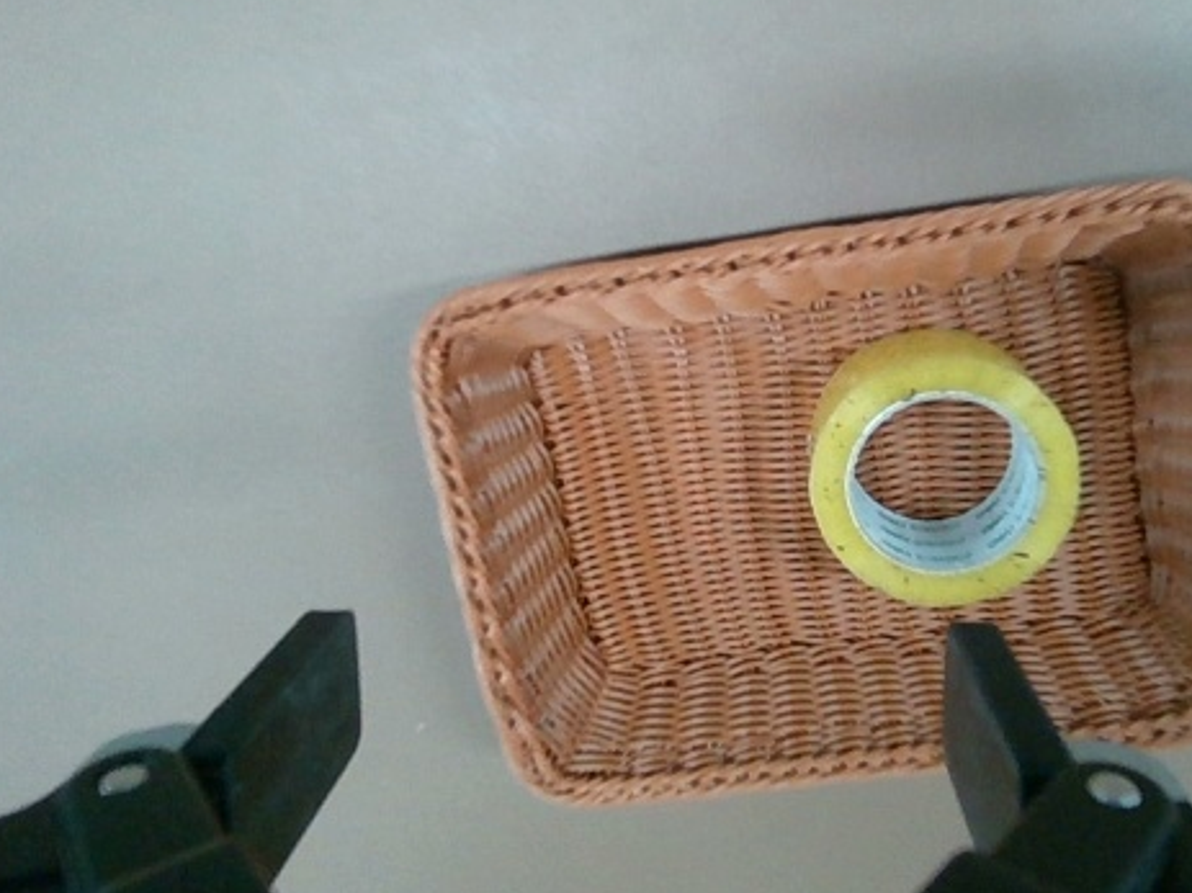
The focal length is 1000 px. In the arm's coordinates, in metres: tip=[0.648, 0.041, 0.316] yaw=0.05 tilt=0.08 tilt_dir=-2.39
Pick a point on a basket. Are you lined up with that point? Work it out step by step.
Basket: pixel (503, 495)
Spot straight below the gripper: (736, 339)
Gap right in the picture ≈ -0.105 m
Gap up in the picture ≈ -0.066 m
Picture right, in the arm's axes = (cos(yaw), sin(yaw)) = (cos(0.05), sin(0.05)) = (0.999, 0.050)
Picture up, in the arm's axes = (-sin(yaw), cos(yaw)) = (-0.050, 0.999)
Move = gap right · picture right + gap up · picture up = -0.105 · (0.999, 0.050) + (-0.066) · (-0.050, 0.999) = (-0.102, -0.071) m
Goal = tip + move = (0.648, 0.041) + (-0.102, -0.071) = (0.546, -0.030) m
Length of the move = √((-0.102)² + (-0.071)²) = 0.124 m
Lined up (within 0.02 m)? 0.124 ≥ 0.02, so no
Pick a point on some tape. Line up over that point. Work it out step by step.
Tape: pixel (946, 467)
Spot straight below the gripper: (736, 339)
Gap right in the picture ≈ 0.100 m
Gap up in the picture ≈ -0.064 m
Picture right, in the arm's axes = (cos(yaw), sin(yaw)) = (cos(0.05), sin(0.05)) = (0.999, 0.050)
Picture up, in the arm's axes = (-sin(yaw), cos(yaw)) = (-0.050, 0.999)
Move = gap right · picture right + gap up · picture up = 0.100 · (0.999, 0.050) + (-0.064) · (-0.050, 0.999) = (0.103, -0.059) m
Goal = tip + move = (0.648, 0.041) + (0.103, -0.059) = (0.751, -0.018) m
Length of the move = √(0.103² + (-0.059)²) = 0.119 m
Lined up before the move (within 0.02 m)? 0.119 ≥ 0.02, so no
